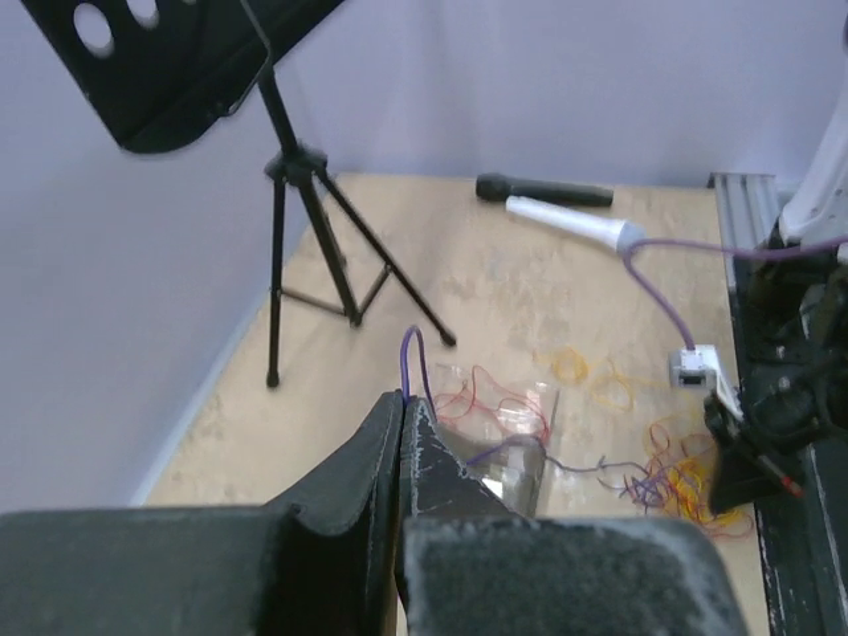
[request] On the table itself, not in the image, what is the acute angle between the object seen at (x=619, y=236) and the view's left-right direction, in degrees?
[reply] 37 deg
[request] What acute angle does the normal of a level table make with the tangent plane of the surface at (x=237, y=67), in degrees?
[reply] 67 deg
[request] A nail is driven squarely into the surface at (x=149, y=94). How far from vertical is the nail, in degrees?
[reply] 80 deg
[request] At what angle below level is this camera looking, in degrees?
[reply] 49 deg
